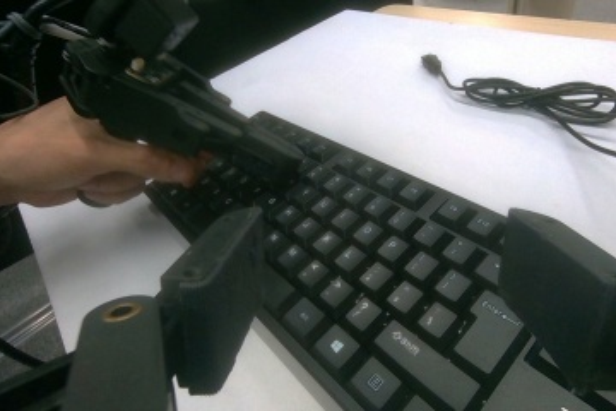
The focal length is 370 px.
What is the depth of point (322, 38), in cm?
51.3
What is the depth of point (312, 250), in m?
0.213
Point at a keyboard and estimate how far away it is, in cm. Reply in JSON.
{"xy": [385, 312], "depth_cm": 17.7}
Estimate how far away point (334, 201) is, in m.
0.241
